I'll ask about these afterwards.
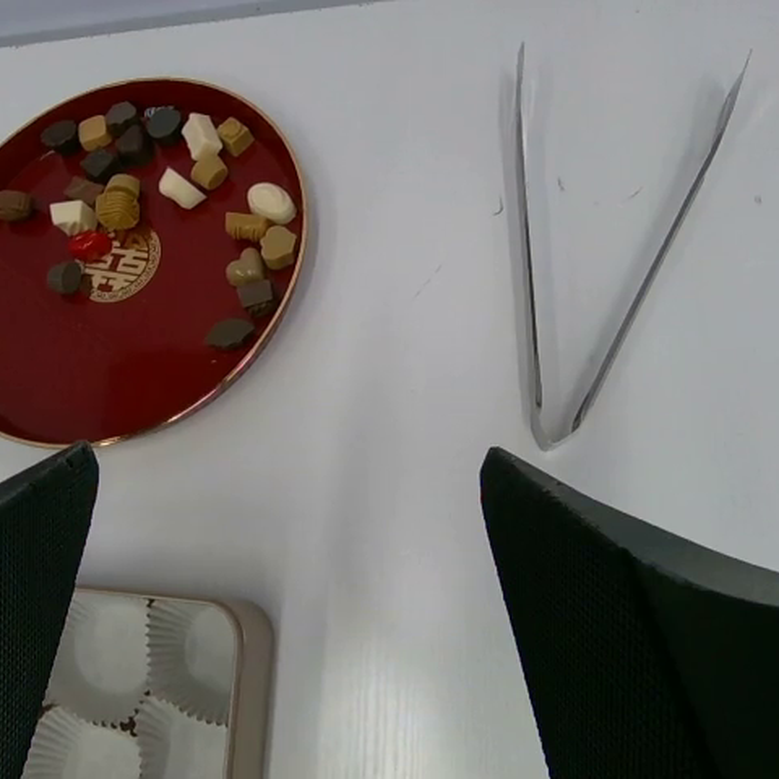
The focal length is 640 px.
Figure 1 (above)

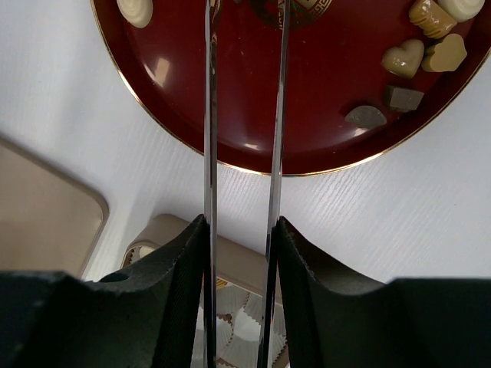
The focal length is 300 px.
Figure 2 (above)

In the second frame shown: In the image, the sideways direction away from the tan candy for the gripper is left.
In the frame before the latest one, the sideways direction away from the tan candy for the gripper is right.
